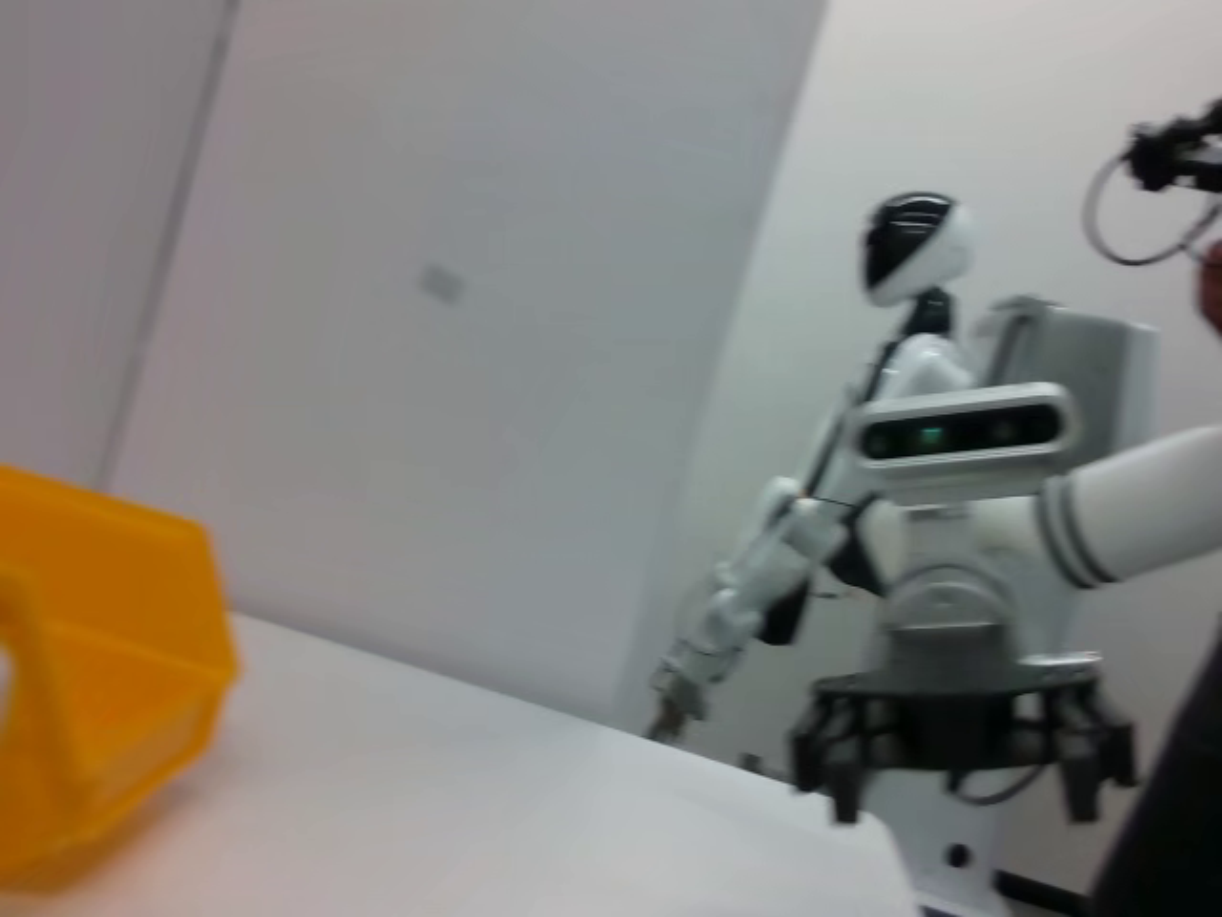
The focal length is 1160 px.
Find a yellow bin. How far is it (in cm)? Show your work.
Position in the image: (96, 690)
Edges: (119, 501), (119, 845)
Span in pixels = 845 − 501 = 344 px
True span ≈ 14.7 cm
Depth = focal length × true span / span in pixels = 1160 × 14.7 / 344 = 49.6 cm
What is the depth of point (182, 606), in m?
0.527
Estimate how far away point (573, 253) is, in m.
0.800
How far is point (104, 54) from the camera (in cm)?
68.6
